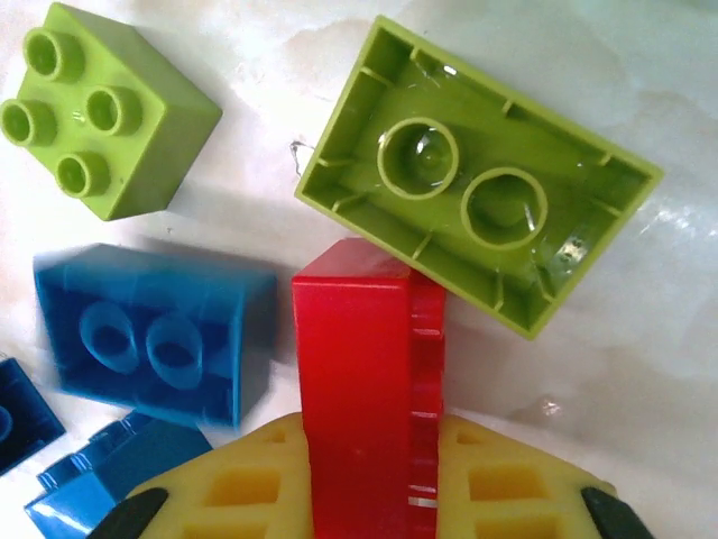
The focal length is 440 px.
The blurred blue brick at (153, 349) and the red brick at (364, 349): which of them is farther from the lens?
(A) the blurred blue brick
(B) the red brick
A
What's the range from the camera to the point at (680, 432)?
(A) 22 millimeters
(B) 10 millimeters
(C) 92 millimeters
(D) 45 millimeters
C
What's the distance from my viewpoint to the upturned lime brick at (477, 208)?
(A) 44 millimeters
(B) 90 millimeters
B
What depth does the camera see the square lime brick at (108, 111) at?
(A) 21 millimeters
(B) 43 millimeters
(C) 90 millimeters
C
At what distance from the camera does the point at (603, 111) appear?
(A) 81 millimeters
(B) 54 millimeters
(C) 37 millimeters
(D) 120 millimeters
A
